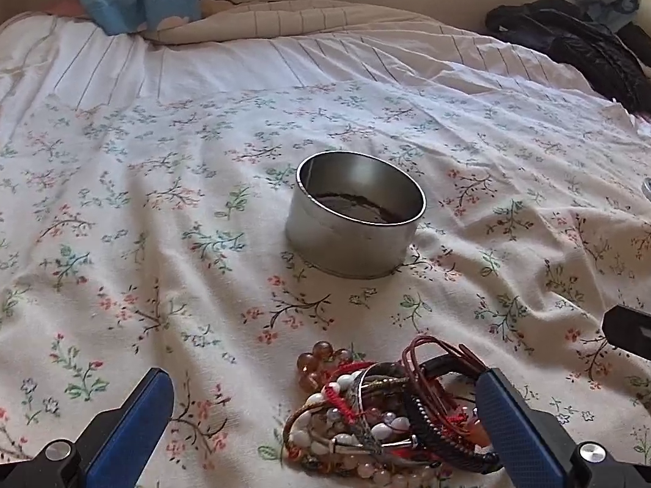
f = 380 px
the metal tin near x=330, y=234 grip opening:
8.7 cm
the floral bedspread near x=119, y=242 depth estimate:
27.9 cm
